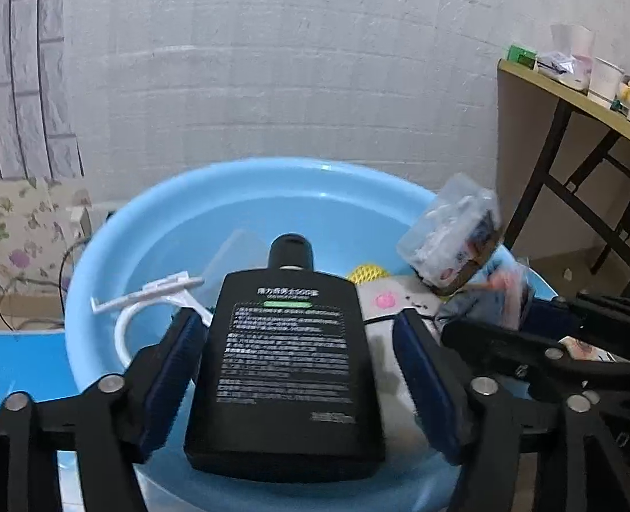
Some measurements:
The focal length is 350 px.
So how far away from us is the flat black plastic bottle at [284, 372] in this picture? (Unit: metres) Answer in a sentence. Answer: The flat black plastic bottle at [284, 372] appears at a camera distance of 0.108 metres.
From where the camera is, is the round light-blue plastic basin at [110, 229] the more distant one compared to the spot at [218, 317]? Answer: yes
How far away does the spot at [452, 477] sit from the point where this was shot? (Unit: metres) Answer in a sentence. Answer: The depth of the spot at [452, 477] is 0.098 metres.
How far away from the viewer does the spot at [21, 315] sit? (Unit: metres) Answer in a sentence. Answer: The range from the camera to the spot at [21, 315] is 0.743 metres.
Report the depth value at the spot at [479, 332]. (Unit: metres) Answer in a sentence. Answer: The camera sees the spot at [479, 332] at a depth of 0.128 metres.
